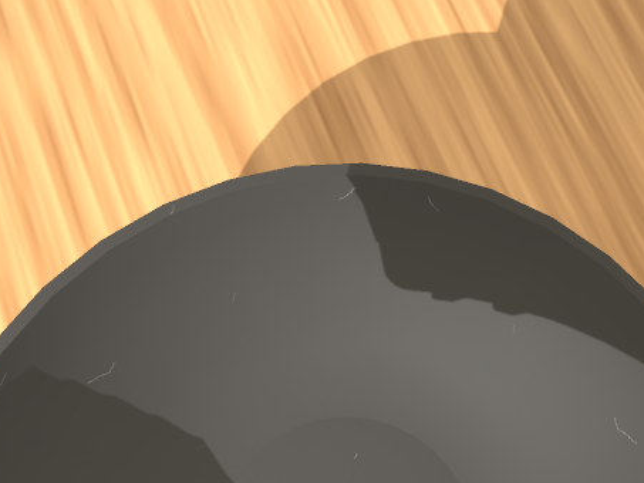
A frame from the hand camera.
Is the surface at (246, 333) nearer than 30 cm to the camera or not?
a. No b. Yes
b
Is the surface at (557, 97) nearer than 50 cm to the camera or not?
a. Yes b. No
a
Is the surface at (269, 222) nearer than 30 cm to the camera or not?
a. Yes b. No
a
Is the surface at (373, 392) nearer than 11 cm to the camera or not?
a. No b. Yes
a
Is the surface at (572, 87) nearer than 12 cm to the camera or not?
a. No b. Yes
a
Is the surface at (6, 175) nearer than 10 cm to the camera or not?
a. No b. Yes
a
